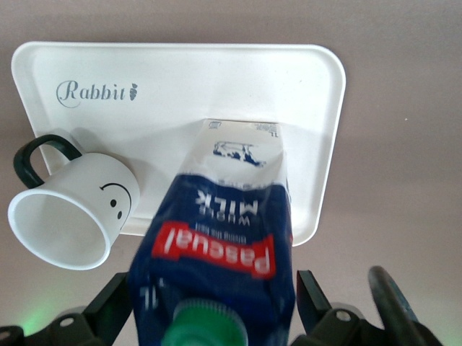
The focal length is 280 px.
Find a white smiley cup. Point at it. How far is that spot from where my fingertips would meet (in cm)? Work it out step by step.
Where the fingertips would meet: pixel (214, 275), depth ≈ 16.4 cm
White smiley cup: pixel (69, 218), depth ≈ 29.7 cm
Ahead = object depth - fingertip depth = 29.7 - 16.4 = 13.3 cm
Right of the fingertips ≈ -16.4 cm
Down from the fingertips ≈ -1.3 cm
Straight-line distance = sqrt(ahead^2 + right^2 + down^2) = sqrt(13.3^2 + (-16.4)^2 + (-1.3)^2) = 21.2 cm
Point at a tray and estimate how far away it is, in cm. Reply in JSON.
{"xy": [133, 102], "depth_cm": 27.5}
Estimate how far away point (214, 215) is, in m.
0.14
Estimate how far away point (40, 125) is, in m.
0.29
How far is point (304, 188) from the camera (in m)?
0.30
